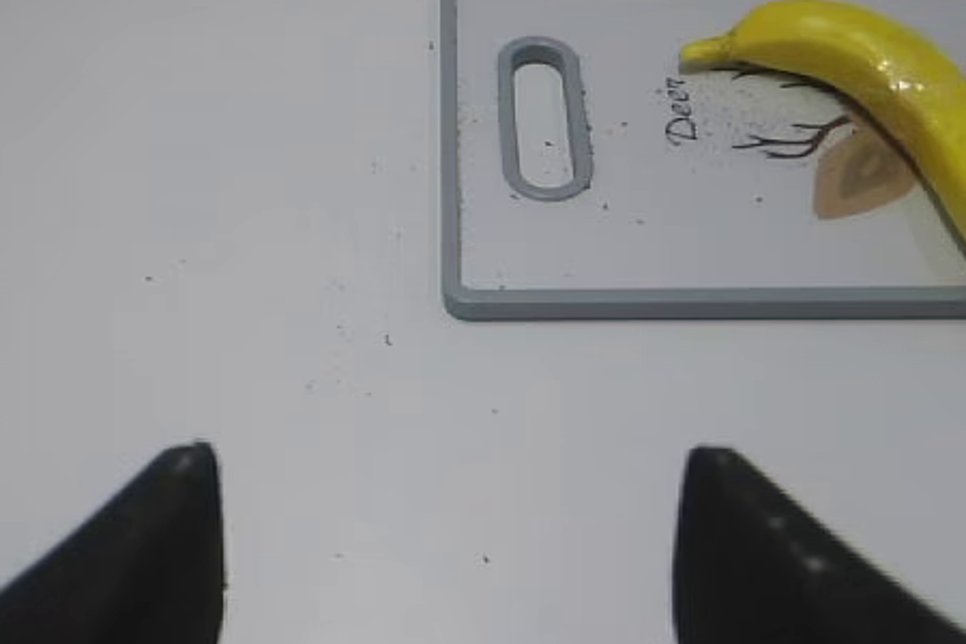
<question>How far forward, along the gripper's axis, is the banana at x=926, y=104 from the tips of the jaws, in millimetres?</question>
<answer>Projected onto the approach axis, the distance from the fingertips to the banana at x=926, y=104 comes to 335mm.</answer>
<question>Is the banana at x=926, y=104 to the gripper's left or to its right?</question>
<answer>The lateral correction needed for the banana at x=926, y=104 is to the right.</answer>
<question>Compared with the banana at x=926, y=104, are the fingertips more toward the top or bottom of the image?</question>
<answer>The fingertips are closer to the bottom edge than the banana at x=926, y=104.</answer>
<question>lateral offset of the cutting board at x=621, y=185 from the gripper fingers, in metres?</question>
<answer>The lateral move that lines the hand up with the cutting board at x=621, y=185 is 0.079m to the right.</answer>
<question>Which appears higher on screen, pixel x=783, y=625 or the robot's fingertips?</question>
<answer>In the picture, the robot's fingertips appear higher than pixel x=783, y=625.</answer>
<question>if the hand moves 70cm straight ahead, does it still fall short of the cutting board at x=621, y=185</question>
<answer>no</answer>
